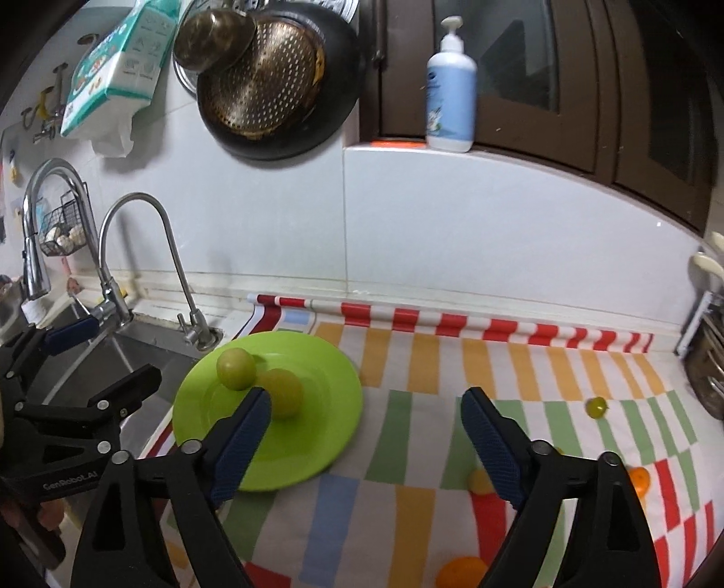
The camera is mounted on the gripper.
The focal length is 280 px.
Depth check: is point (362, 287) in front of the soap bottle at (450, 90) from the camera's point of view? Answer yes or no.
no
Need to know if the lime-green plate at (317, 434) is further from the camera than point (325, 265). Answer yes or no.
no
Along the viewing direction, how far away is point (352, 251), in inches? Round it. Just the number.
15
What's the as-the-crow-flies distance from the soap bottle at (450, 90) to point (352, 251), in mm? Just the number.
249
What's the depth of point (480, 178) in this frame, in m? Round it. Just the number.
0.28
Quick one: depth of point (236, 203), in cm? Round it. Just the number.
36
